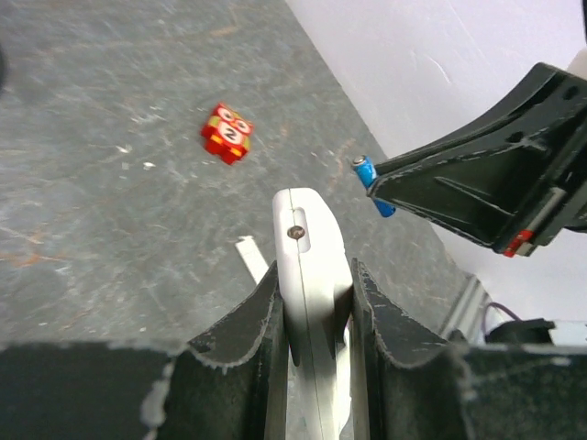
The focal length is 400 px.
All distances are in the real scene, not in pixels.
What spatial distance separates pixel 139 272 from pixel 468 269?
0.65 m

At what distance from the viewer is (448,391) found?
1.33 inches

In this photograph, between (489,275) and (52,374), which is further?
(489,275)

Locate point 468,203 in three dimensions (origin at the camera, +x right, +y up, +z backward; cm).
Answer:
(10.1, 1.0, -21.9)

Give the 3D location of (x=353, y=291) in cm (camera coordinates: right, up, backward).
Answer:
(1.7, -2.0, -11.2)

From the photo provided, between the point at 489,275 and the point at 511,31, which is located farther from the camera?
the point at 489,275

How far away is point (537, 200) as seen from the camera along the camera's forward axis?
202 millimetres

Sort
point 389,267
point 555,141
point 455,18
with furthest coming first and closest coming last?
point 455,18
point 389,267
point 555,141

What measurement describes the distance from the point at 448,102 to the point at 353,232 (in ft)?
1.12

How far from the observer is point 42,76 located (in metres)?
0.35

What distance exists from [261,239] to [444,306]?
0.36m

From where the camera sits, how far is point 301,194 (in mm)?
125

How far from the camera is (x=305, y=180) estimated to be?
540mm

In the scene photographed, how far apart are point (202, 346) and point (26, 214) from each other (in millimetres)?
274

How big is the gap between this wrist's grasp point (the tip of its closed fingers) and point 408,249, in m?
0.52

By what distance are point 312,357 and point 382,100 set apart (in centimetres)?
72.8

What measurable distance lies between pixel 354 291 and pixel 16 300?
24.4 centimetres

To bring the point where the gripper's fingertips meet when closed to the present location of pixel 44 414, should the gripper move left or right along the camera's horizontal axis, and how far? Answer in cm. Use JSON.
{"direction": "left", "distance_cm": 3.0}

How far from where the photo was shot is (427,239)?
704 mm

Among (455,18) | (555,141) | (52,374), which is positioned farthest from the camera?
(455,18)

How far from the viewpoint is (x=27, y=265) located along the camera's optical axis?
0.900ft

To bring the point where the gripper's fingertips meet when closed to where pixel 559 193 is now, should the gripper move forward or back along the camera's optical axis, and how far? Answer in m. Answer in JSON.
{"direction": "forward", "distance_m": 0.048}

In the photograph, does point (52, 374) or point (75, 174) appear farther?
point (75, 174)

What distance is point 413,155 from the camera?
22.2 cm

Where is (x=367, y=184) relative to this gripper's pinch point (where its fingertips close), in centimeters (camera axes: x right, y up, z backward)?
(3.2, 4.0, -7.4)

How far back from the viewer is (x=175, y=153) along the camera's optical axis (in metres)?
0.41

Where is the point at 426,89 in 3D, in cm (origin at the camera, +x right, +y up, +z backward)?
(25.0, 24.4, -71.7)
